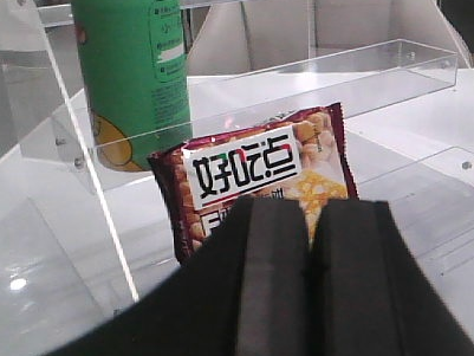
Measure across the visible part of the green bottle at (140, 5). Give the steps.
Real span ≈ 6.2 cm
Edge pixels: (74, 15), (178, 0)
Span in pixels = √((178 − 74)² + (15 − 0)²) = 105 px
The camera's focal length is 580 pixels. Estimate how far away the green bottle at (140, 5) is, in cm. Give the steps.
Depth = focal length × real span ÷ span in pixels = 580 × 6.2 ÷ 105 = 34.2 cm
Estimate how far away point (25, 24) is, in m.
0.397
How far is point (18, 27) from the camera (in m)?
0.417
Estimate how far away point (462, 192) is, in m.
0.552
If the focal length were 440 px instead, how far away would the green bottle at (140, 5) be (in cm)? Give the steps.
Depth = focal length × real span ÷ span in pixels = 440 × 6.2 ÷ 105 = 26.0 cm
